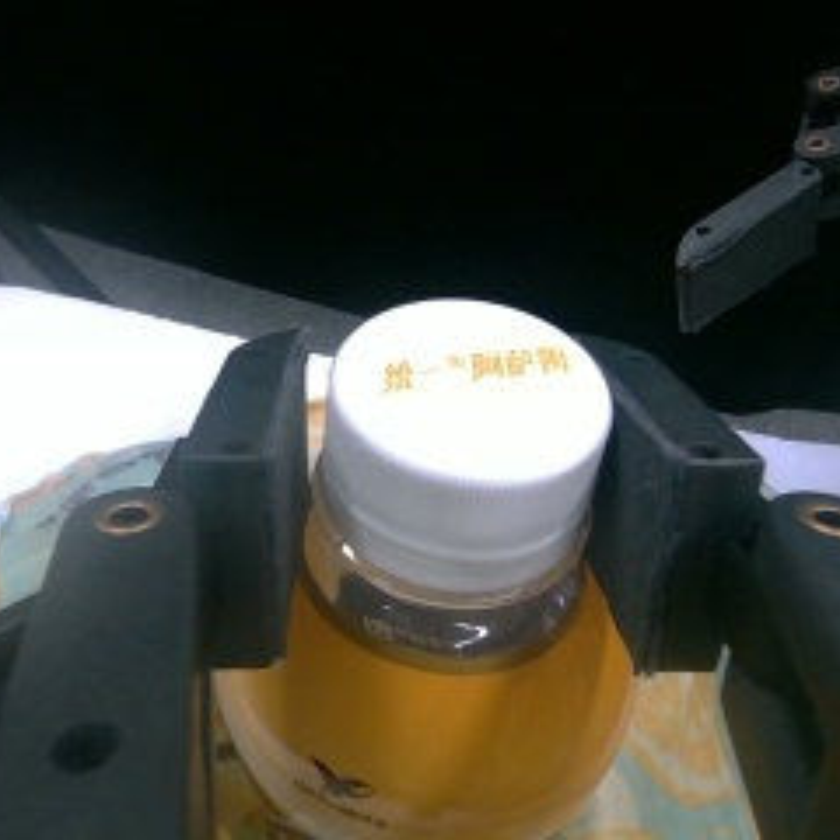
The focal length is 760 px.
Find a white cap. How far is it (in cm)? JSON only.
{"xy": [470, 400], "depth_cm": 8.1}
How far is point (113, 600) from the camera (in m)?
0.063
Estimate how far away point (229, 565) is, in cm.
8.1
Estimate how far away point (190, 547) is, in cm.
7.0
